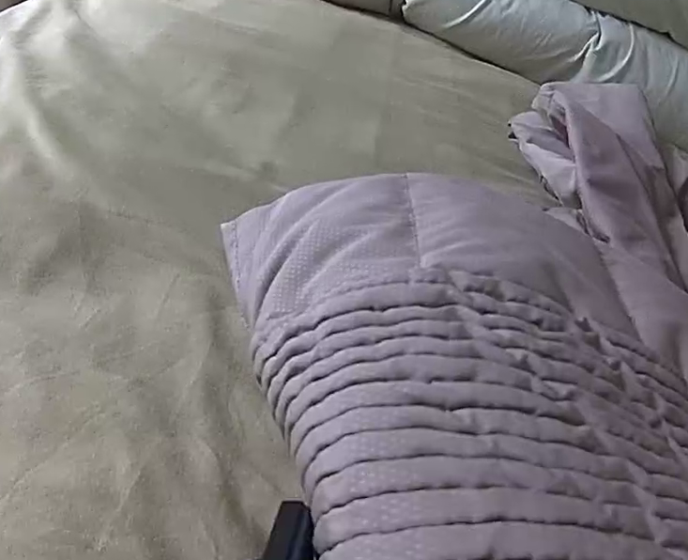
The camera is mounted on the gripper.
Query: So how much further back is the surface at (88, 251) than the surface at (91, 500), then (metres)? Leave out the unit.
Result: 0.076
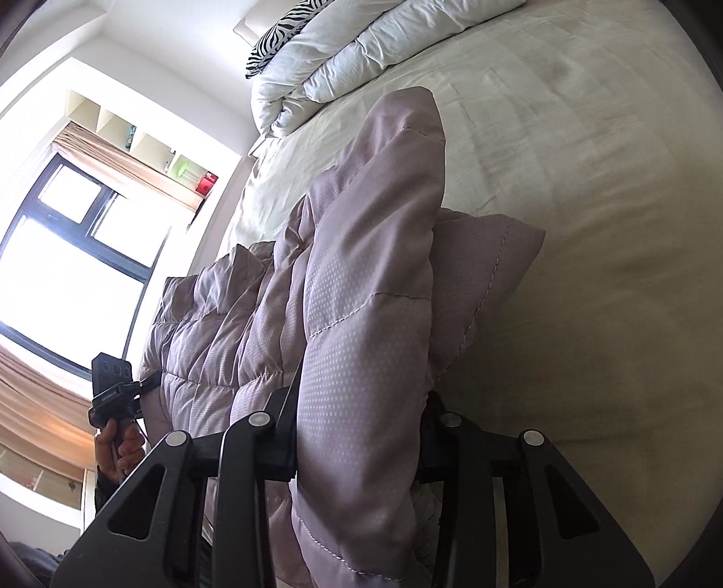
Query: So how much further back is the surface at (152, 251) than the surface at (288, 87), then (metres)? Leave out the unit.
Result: 1.211
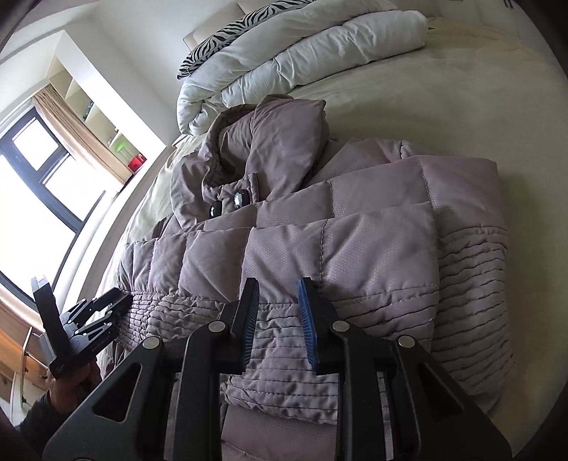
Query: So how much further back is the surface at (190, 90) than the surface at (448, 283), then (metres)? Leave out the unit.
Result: 0.548
